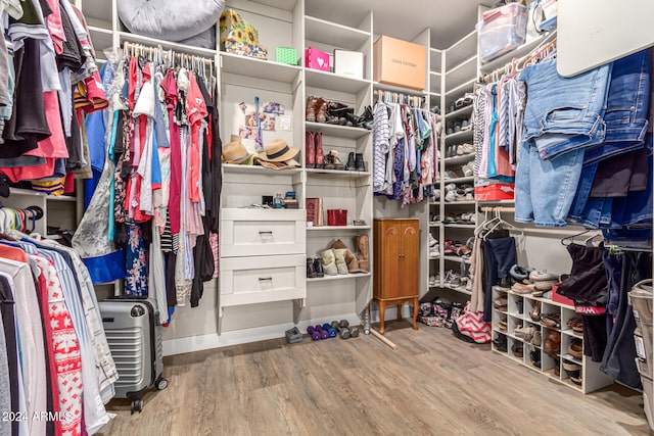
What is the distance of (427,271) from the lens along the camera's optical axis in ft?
9.91

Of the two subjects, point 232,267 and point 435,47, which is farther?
point 435,47

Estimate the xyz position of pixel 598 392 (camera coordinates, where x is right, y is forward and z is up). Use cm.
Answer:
(159, 184, -102)

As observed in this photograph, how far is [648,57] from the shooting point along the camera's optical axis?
1.14 m

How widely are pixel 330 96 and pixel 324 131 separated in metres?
0.42

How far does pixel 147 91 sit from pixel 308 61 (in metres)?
1.28

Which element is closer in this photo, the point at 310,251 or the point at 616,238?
the point at 616,238

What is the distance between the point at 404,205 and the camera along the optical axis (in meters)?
3.02

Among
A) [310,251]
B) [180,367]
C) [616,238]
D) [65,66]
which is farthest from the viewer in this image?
[310,251]

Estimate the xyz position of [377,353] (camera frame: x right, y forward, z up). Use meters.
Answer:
(0.38, 2.37, -1.02)

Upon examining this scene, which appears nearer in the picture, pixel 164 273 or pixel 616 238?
pixel 616 238

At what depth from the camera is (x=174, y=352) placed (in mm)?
2385

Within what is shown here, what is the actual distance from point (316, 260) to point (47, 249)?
69.1 inches

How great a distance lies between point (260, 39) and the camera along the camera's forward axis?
2689mm

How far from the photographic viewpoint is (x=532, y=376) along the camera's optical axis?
2023 millimetres

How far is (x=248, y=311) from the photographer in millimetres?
2639

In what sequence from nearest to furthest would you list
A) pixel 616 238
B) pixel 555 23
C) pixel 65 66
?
1. pixel 65 66
2. pixel 616 238
3. pixel 555 23

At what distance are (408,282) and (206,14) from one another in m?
2.56

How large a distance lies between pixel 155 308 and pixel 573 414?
238 cm

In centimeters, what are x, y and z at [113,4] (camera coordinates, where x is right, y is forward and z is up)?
(-137, 202, 137)

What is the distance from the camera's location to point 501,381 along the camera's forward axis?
1.97 metres

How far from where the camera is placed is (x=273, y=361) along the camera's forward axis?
2250 mm

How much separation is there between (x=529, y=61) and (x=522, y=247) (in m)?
1.45
